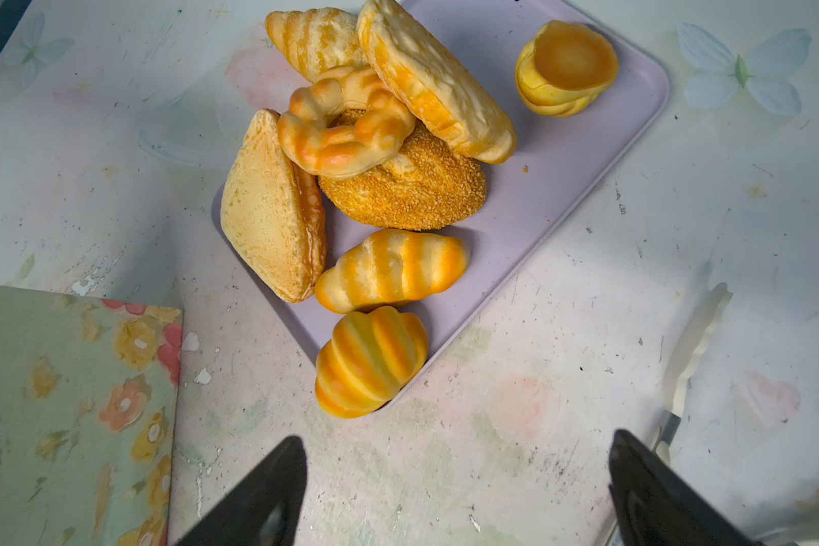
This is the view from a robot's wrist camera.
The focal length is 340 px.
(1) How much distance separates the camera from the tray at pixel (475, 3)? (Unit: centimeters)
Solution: 34.9 centimeters.
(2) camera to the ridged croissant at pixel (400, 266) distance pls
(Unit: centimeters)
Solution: 27.1 centimeters.
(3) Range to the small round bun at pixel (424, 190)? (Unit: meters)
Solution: 0.273 meters.
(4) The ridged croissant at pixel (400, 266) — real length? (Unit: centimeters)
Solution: 12.6 centimeters.
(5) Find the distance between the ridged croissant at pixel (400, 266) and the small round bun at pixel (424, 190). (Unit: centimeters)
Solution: 6.0 centimeters.
